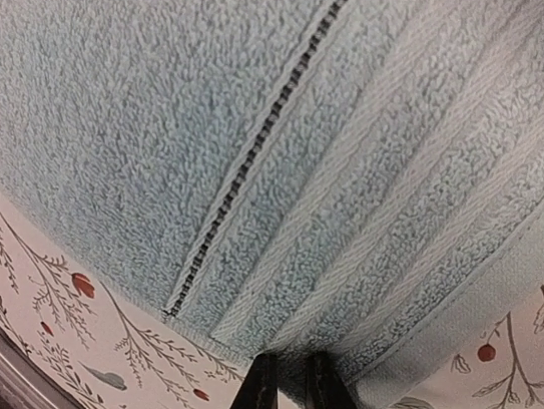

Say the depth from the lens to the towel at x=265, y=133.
Around 72 millimeters.
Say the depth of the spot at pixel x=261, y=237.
Estimated at 81 millimeters.
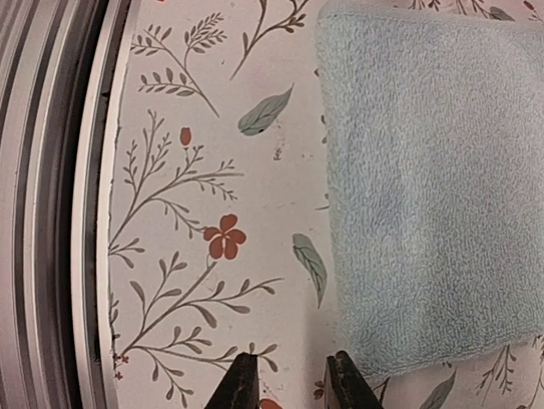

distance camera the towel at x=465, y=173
About 128 millimeters.
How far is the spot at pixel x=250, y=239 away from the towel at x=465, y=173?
That's roughly 96 millimeters.
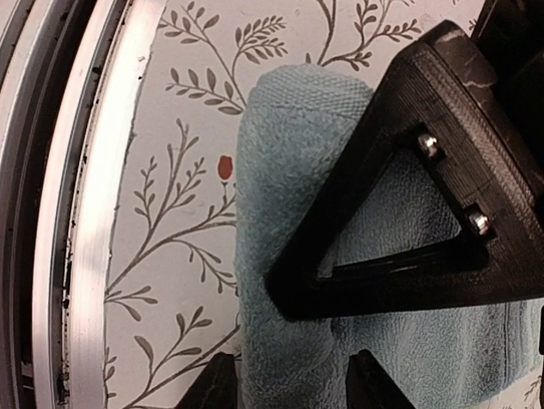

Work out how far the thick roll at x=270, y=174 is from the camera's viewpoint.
Its depth is about 97 millimeters.
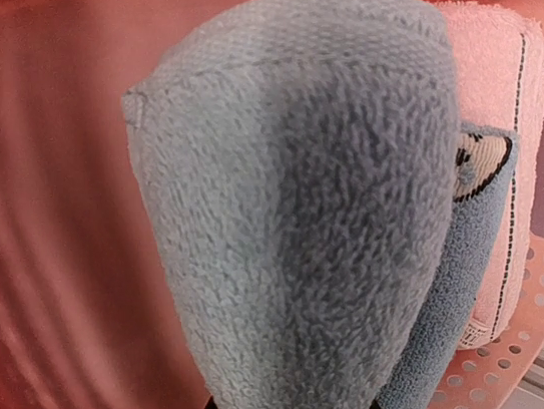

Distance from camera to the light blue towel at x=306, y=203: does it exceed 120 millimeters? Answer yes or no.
no
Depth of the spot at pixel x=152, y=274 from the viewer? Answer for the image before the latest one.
The camera is 116 millimeters from the spot at pixel x=152, y=274.
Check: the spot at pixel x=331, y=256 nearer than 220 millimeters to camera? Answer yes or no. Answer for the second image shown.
yes
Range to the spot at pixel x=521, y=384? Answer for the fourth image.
Depth: 229 millimeters.
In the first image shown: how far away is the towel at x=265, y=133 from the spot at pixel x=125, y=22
Approximately 46 millimeters.
